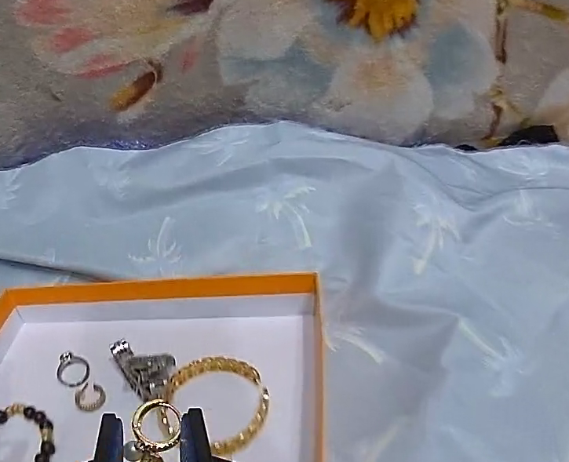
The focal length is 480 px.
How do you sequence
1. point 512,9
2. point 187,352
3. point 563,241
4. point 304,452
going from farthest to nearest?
1. point 512,9
2. point 563,241
3. point 187,352
4. point 304,452

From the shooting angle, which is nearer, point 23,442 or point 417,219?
point 23,442

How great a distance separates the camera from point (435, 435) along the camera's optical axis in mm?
206

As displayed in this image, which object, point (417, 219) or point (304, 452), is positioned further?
point (417, 219)

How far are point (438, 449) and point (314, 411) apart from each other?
6.5cm

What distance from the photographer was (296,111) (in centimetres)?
38.1

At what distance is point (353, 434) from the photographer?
0.215m

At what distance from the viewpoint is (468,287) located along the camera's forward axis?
27.1 centimetres

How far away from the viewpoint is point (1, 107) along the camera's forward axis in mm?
358

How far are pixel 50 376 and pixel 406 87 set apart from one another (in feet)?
1.078

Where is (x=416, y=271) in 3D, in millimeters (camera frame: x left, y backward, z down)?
(-78, -280, 21)

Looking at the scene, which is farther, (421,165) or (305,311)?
(421,165)

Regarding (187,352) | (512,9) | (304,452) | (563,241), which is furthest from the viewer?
(512,9)

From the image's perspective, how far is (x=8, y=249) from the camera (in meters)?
0.329

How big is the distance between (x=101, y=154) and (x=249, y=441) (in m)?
0.250

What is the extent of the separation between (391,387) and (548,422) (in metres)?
0.088

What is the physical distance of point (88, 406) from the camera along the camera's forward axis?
0.235 meters

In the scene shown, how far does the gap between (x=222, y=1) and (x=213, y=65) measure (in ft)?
0.176

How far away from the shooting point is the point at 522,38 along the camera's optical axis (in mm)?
335

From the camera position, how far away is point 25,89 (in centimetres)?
35.0

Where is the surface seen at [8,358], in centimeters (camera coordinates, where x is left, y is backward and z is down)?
(17.5, -26.6, 8.0)

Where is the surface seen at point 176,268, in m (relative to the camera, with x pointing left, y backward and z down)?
(0.068, -0.300, 0.024)

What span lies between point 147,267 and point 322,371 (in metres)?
0.139
